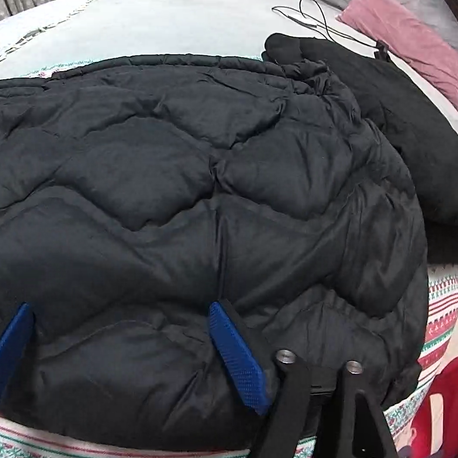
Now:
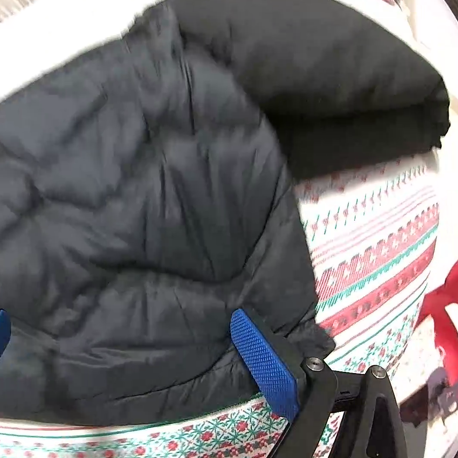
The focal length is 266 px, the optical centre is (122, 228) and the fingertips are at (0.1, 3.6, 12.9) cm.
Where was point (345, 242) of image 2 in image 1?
[436, 307]
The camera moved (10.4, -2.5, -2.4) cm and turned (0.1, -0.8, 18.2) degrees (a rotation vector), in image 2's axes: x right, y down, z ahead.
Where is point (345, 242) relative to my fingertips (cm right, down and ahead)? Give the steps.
Match in image 1: (436, 307)
Lens distortion: too large to triangulate
Depth ~ 13.9 cm
Right of the camera ~ 15.9 cm
Down from the camera ~ 1.0 cm
Offset = (right, down, depth) - fingertips = (15.9, 1.0, 13.9) - (0.1, 3.6, 12.9) = (15.8, -2.6, 1.0) cm
Would the fingertips close on that exact spot? no
